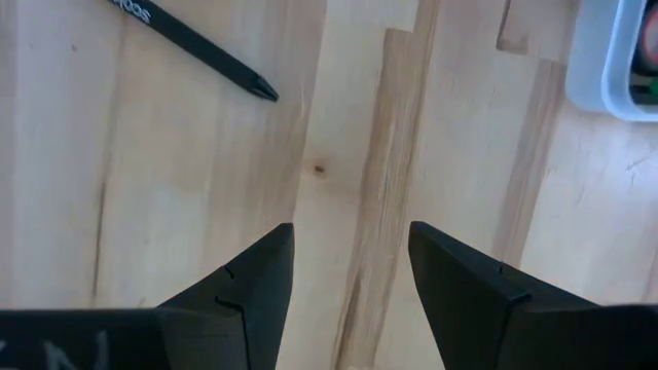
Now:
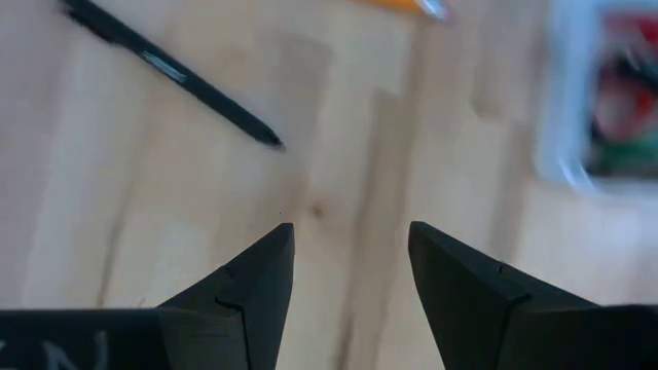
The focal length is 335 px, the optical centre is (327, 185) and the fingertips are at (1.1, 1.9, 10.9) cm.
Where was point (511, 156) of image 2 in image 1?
[540, 93]
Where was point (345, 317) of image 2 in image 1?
[352, 279]
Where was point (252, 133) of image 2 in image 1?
[242, 85]
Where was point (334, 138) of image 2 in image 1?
[336, 86]
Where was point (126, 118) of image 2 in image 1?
[94, 71]
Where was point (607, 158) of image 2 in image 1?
[649, 86]
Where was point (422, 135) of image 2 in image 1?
[437, 78]
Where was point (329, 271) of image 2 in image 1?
[334, 232]
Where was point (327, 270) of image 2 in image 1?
[332, 231]
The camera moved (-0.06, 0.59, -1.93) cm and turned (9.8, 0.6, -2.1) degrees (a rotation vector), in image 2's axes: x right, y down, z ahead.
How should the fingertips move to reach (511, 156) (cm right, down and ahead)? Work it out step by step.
In image 1: (540, 93)
Lens distortion: small
Corrected for the turn = (540, 93) rotated by (-9.8, -0.6, 2.1) degrees = (531, 160)
Disparity in x = 531 - 511 = 20 px
Pixels from centre = 531 - 327 = 204 px
Depth = (focal length × move right - pixels from centre × move ahead) / disparity = (335 × (-0.06) - 204 × (-1.93)) / 20 = (-20.1 - (-393.72)) / 20 = 373.62 / 20 = 18.7 cm
Right of the camera = (x - centre x) × depth / focal length = (511 - 327) × 18.7 / 335 = 10.3 cm
Down from the camera = (y - centre y) × depth / focal length = (156 - 185) × 18.7 / 335 = -1.6 cm
Offset = (right, down, depth) - fingertips = (10.3, -1.6, 18.7) - (1.1, 1.9, 10.9) = (9.2, -3.5, 7.8) cm
Would closing now pinch that exact spot? no
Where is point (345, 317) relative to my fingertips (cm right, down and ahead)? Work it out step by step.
In image 1: (352, 279)
Lens distortion: small
Corrected for the turn = (352, 279) rotated by (-9.8, -0.6, 2.1) degrees = (345, 345)
Disparity in y = 345 - 317 = 28 px
Pixels from centre = 345 - 185 = 160 px
Depth = (focal length × move down - pixels from centre × move ahead) / disparity = (335 × 0.59 - 160 × (-1.93)) / 28 = (197.65 - (-308.8)) / 28 = 506.45 / 28 = 18.1 cm
Right of the camera = (x - centre x) × depth / focal length = (345 - 327) × 18.1 / 335 = 1.0 cm
Down from the camera = (y - centre y) × depth / focal length = (317 - 185) × 18.1 / 335 = 7.1 cm
Offset = (right, down, depth) - fingertips = (1.0, 7.1, 18.1) - (1.1, 1.9, 10.9) = (-0.1, 5.2, 7.2) cm
Would closing now pinch that exact spot? no
